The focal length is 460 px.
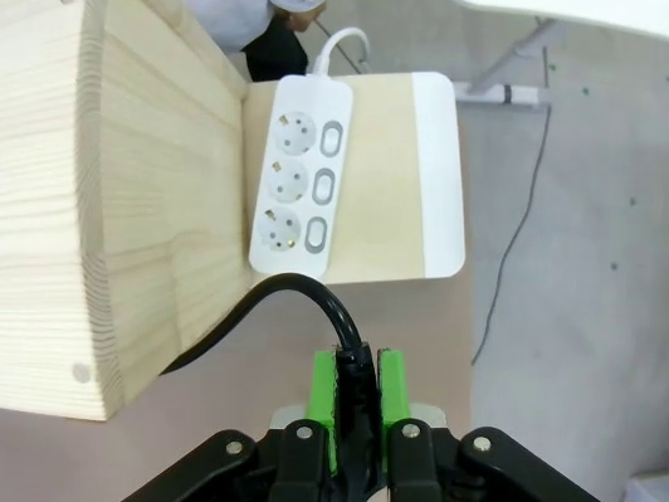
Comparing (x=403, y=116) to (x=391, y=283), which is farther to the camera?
(x=391, y=283)

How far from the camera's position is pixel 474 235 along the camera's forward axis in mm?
1391

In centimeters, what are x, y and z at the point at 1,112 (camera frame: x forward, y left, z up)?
(13.4, 12.5, 5.2)

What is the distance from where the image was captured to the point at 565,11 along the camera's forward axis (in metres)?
0.466

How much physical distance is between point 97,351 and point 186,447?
42.5 cm

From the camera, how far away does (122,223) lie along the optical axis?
0.574ft

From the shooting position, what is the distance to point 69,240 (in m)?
0.140

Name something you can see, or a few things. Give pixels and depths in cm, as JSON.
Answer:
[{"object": "white three-socket power strip", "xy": [297, 178], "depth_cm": 38.5}]

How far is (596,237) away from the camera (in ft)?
4.509

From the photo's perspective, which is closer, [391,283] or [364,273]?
[364,273]

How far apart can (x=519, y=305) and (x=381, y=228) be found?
1.140 m

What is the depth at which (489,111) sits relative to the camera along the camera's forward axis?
4.434 feet

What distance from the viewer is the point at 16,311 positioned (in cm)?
14.2

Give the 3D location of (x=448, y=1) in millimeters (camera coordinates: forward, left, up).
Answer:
(1315, -368, 819)

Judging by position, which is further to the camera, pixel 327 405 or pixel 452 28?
pixel 452 28

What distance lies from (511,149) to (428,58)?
390mm

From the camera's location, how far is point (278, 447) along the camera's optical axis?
0.103 metres

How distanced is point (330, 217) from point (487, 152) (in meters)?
1.124
